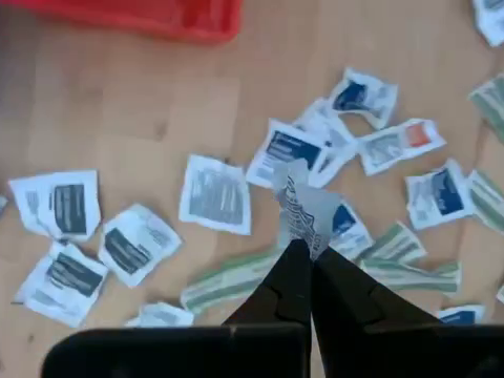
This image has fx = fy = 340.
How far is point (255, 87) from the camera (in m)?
0.244
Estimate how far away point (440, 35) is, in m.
0.250
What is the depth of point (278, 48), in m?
0.242
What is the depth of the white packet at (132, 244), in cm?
25.3
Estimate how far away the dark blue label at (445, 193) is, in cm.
26.7
